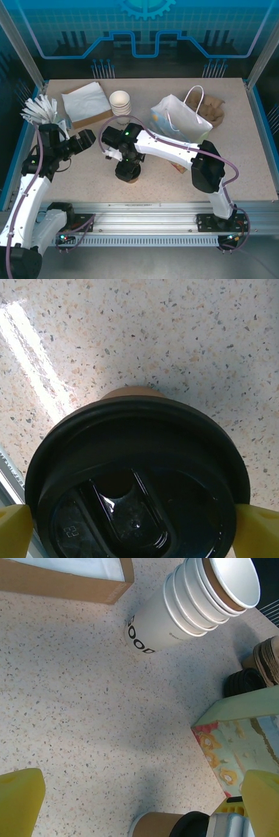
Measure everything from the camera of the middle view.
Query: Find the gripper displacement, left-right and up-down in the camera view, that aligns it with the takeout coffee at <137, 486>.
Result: 0.3 cm to the right and 1.9 cm up, roughly.
